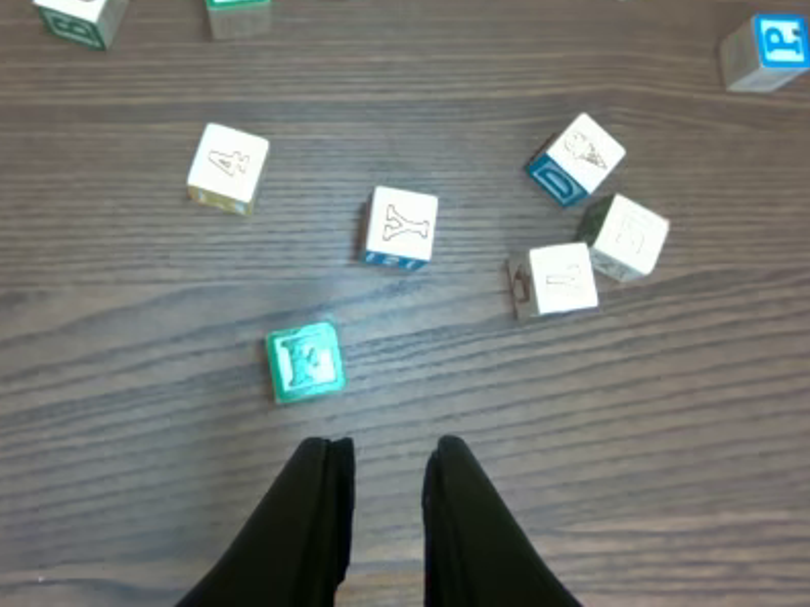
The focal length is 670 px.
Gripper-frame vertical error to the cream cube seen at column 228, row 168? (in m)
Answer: Down: 0.030 metres.
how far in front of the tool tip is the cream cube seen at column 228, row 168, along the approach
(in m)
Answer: 0.210 metres.
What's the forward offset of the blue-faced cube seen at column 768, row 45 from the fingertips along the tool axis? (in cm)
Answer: 28.5 centimetres.
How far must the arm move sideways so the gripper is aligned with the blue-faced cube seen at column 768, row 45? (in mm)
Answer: Right: 210 millimetres.
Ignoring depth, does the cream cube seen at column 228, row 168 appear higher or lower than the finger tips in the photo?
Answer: Higher.
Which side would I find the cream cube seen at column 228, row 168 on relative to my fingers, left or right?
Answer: Left.
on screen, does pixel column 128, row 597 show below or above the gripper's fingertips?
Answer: Below.
